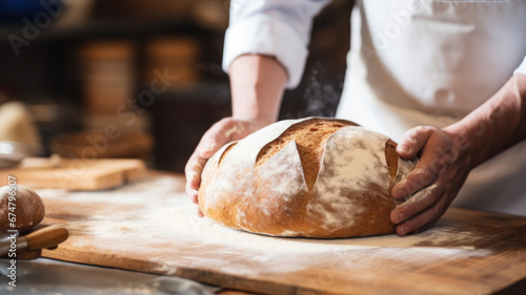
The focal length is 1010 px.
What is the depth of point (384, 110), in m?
1.632
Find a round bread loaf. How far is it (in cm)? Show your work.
Position in the image: (304, 181)
Edge pixels: (201, 185), (413, 166)
Span in pixels = √((413 - 201)² + (185 - 166)²) = 213 px
True span ≈ 28.0 cm
Distance from the camera = focal length · true span / span in pixels = 1010 · 28.0 / 213 = 132.8 cm
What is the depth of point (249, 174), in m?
1.337
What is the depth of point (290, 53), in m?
1.673
